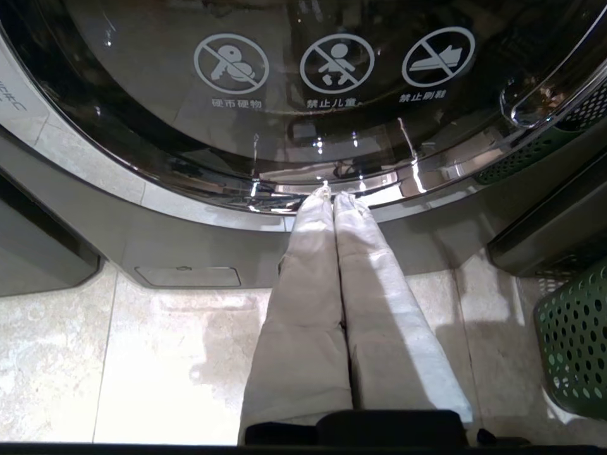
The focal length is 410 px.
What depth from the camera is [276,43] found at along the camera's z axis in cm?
28.7

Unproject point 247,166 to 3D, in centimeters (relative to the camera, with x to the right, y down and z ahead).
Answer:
(-5.8, -6.4, 43.0)

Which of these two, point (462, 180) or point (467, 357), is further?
point (467, 357)

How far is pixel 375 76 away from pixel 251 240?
298 millimetres

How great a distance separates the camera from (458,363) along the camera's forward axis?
29.97 inches

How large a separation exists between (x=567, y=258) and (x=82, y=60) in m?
0.745

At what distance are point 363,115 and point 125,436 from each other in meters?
0.660

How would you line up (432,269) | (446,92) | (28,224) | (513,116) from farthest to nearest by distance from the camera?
(432,269), (28,224), (513,116), (446,92)

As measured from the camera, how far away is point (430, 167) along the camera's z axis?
1.447ft

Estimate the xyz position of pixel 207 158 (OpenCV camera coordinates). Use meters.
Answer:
(-0.095, -0.068, 0.409)

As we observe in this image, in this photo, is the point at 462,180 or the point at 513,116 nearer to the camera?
the point at 513,116

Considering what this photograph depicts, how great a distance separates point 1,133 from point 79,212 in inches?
5.95

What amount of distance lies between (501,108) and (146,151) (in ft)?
1.055

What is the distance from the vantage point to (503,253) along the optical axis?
0.789 m

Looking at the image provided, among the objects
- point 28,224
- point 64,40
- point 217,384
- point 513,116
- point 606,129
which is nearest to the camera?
point 64,40

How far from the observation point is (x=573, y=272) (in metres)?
0.765

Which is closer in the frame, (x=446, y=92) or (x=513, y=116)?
(x=446, y=92)

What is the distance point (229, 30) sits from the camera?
10.83 inches

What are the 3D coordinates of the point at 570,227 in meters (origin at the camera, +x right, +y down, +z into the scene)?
(0.397, -0.001, 0.623)

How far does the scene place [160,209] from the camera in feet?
1.479

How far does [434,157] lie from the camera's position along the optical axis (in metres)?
0.431

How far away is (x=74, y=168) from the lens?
37.8 cm

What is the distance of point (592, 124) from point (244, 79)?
12.77 inches
